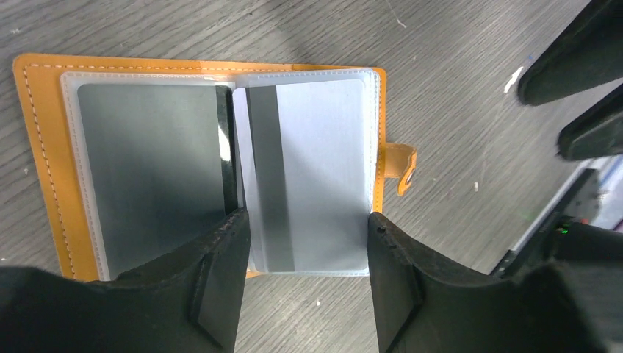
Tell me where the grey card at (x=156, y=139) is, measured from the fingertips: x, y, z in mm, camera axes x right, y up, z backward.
-57, 33, 27
